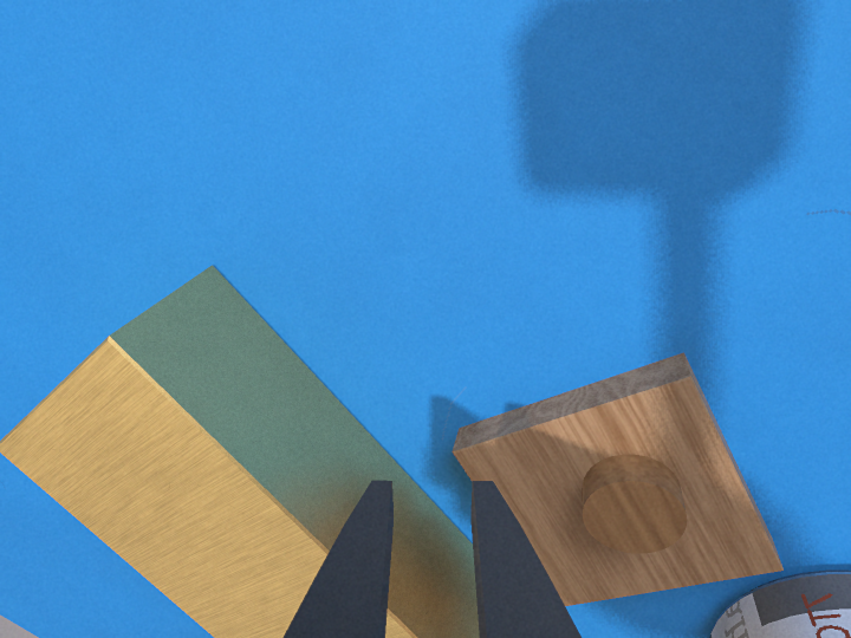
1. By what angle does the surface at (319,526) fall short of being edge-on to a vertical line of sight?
0°
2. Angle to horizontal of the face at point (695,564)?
0°
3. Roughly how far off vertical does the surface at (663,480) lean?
0°
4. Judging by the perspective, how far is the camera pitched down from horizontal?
59°
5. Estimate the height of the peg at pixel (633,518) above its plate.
0.5 inches
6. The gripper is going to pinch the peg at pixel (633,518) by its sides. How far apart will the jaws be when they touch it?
1.2 inches
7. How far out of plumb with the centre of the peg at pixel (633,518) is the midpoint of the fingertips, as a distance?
2.3 inches
